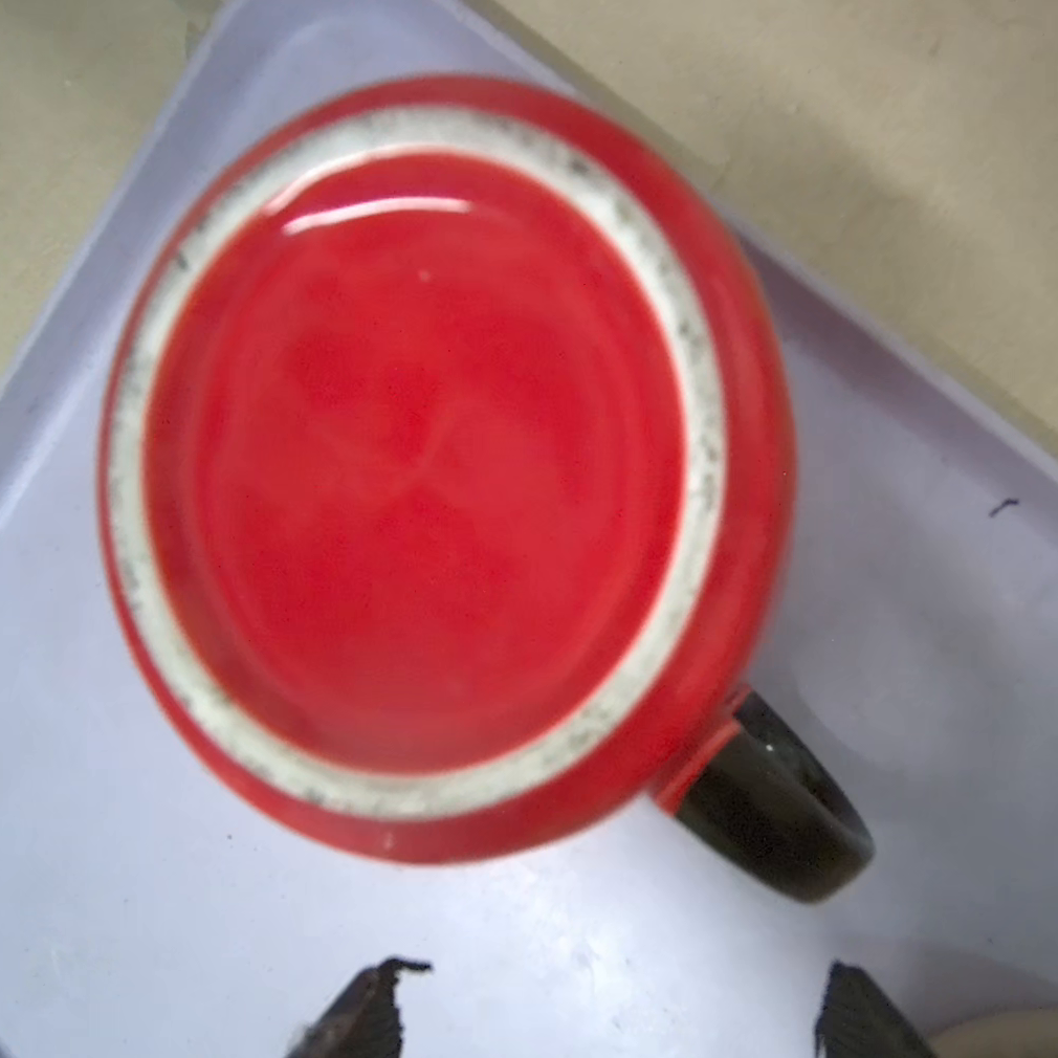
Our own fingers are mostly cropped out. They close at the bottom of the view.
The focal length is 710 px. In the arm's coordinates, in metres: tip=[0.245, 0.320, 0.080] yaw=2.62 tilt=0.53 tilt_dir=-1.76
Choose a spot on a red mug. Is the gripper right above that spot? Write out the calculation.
Red mug: at (452, 462)
Spot straight below the gripper: (657, 874)
Offset right in the picture ≈ -0.013 m
Offset up in the picture ≈ 0.066 m
Picture right, in the arm's axes = (cos(yaw), sin(yaw)) = (cos(2.62), sin(2.62)) = (-0.867, 0.498)
Picture up, in the arm's axes = (-sin(yaw), cos(yaw)) = (-0.498, -0.867)
Move = offset right * picture right + offset up * picture up = -0.013 * (-0.867, 0.498) + 0.066 * (-0.498, -0.867) = (-0.022, -0.064) m
Goal = tip + move = (0.245, 0.320) + (-0.022, -0.064) = (0.223, 0.256) m
Distance to move = sqrt((-0.022)^2 + (-0.064)^2) = 0.068 m
Lined up (within 0.02 m)? 0.068 >= 0.02, so no
